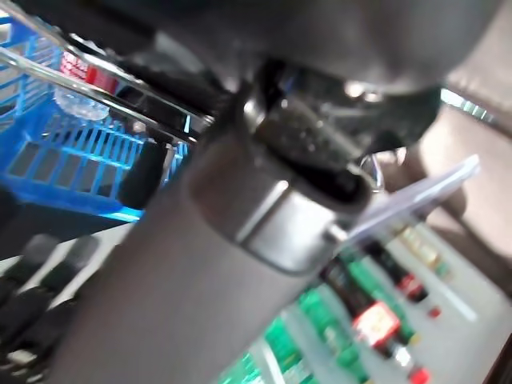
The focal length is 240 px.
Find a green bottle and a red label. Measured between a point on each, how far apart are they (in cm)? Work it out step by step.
Green bottle: pixel (331, 332), depth ≈ 52.1 cm
Red label: pixel (378, 323), depth ≈ 36.2 cm
Gap across the image ≈ 10.0 cm
Depth gap = 52.1 - 36.2 = 15.9 cm
Distance = √(gap across the image² + depth gap²) = √(10.0² + 15.9²) = 18.8 cm
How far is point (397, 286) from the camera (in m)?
0.636
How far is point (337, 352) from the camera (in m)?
0.506
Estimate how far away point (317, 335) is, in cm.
53.8
